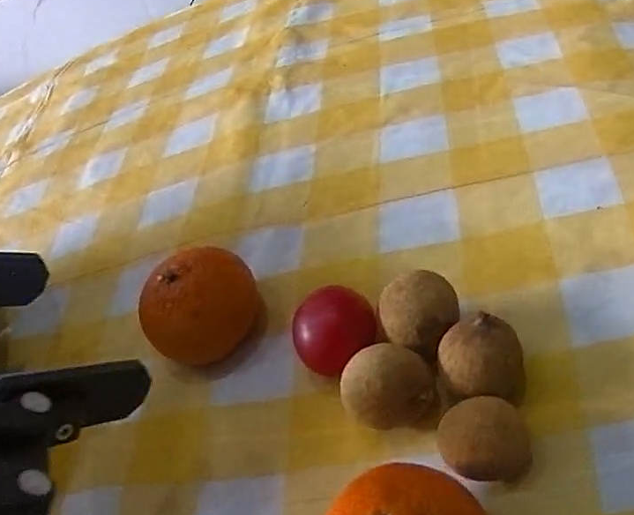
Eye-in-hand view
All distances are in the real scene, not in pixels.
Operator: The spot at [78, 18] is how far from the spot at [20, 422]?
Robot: approx. 1847 millimetres
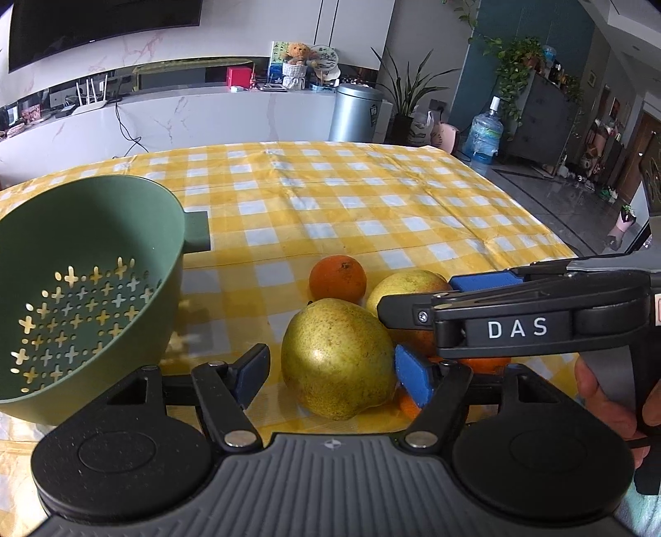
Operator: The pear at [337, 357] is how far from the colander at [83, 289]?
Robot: approx. 231 millimetres
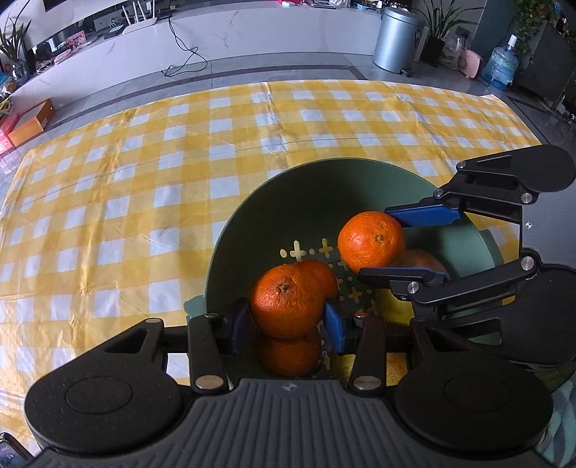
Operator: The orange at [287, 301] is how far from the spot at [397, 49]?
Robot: approx. 1643 millimetres
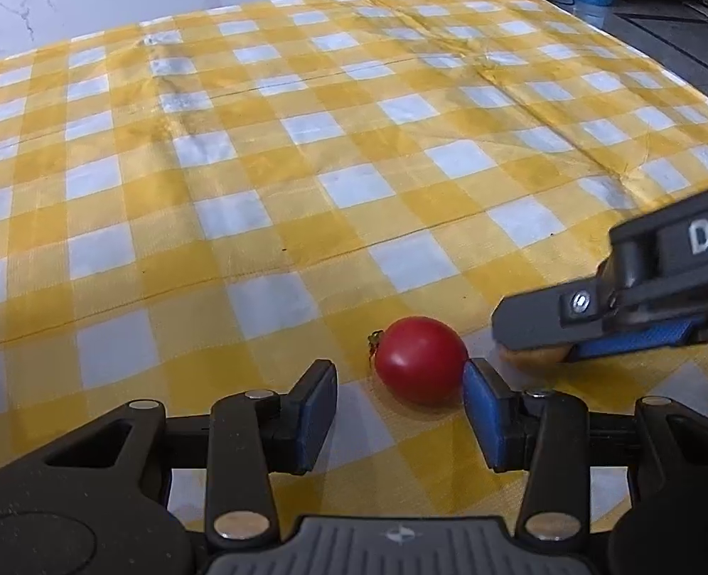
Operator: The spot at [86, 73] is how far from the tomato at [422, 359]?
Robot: approx. 320 millimetres
